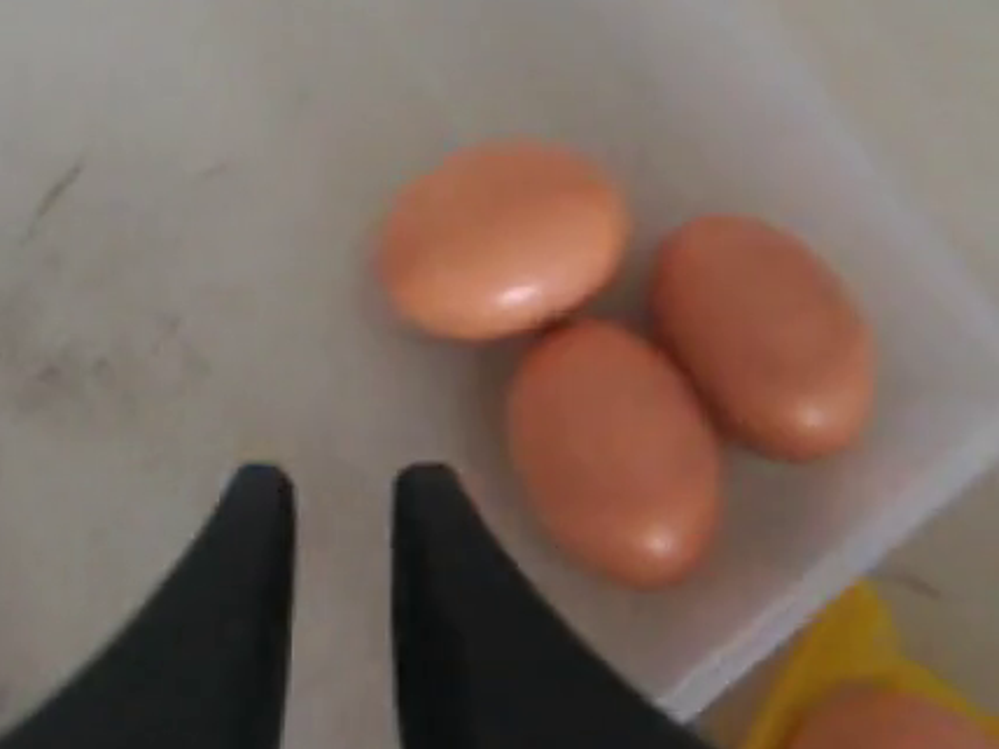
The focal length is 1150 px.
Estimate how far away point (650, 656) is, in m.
0.268
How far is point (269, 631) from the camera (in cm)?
8.7
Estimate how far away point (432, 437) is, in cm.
27.3
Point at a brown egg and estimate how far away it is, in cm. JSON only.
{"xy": [615, 451], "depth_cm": 24.2}
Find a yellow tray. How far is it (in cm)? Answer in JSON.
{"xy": [848, 647], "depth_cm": 26.7}
